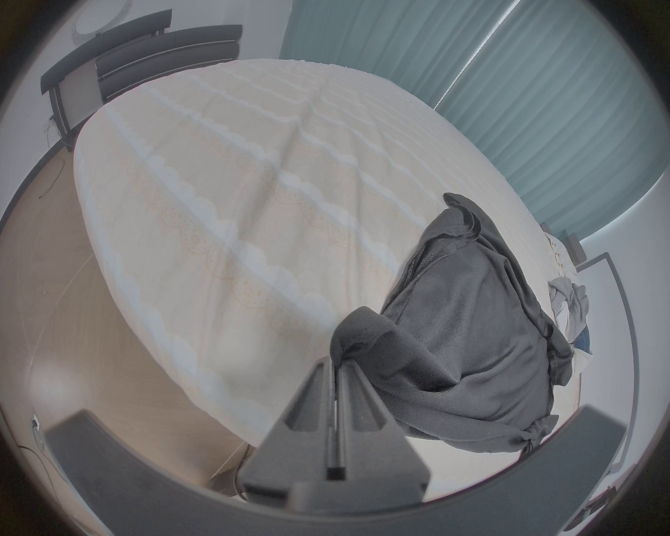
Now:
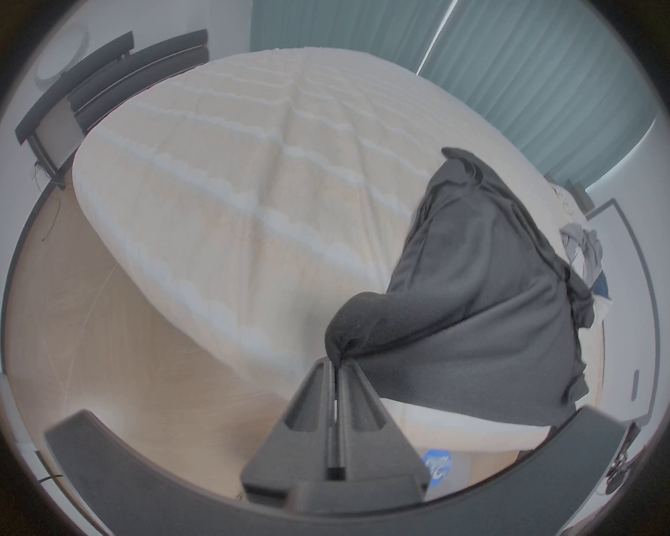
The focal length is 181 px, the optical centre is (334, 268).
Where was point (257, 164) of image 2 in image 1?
[246, 189]
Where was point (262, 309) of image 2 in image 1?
[224, 353]
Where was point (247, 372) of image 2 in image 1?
[204, 407]
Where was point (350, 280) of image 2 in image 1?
[320, 336]
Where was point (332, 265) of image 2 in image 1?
[303, 318]
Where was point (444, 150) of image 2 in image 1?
[446, 196]
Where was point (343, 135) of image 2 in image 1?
[345, 168]
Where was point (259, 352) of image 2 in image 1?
[216, 394]
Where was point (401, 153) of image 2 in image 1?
[402, 196]
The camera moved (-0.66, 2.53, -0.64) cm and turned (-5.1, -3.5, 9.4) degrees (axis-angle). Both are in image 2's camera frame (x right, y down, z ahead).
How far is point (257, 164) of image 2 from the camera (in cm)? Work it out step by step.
In image 1: (246, 189)
Lens distortion: too large to triangulate
Depth by eye ≈ 13.3 cm
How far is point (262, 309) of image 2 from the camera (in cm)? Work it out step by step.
In image 1: (224, 353)
Lens distortion: too large to triangulate
Depth by eye ≈ 10.1 cm
